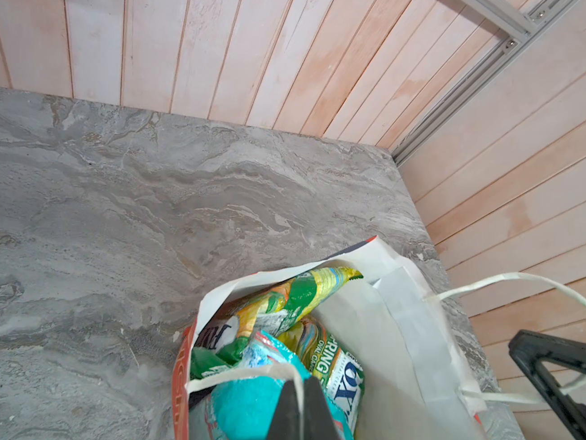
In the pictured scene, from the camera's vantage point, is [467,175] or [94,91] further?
[467,175]

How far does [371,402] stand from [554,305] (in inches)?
22.05

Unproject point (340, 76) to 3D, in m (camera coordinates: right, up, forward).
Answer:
(0.098, 0.272, 0.613)

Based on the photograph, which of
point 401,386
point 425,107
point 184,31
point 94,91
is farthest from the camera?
point 425,107

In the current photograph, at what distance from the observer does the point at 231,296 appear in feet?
0.736

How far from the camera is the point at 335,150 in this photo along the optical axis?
0.742 metres

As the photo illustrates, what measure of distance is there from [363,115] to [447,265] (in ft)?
1.414

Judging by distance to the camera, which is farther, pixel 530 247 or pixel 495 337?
pixel 495 337

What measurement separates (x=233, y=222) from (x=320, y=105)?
325 millimetres

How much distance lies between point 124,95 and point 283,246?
1.161 ft

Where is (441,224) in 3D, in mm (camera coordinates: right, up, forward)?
(404, -13, 805)

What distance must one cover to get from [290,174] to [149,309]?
1.167ft

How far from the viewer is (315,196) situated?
2.084 ft

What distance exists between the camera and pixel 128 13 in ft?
1.375

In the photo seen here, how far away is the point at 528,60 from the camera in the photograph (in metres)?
0.625

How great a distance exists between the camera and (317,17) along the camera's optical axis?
50.0 cm

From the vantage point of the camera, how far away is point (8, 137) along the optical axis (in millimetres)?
418

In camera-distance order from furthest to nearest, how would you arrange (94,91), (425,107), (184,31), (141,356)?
1. (425,107)
2. (94,91)
3. (184,31)
4. (141,356)

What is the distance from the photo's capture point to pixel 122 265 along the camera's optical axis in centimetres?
40.5

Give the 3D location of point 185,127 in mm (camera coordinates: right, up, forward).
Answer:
(-198, 159, 562)

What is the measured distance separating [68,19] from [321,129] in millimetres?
483

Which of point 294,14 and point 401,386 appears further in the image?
point 294,14

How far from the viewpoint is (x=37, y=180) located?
409 mm
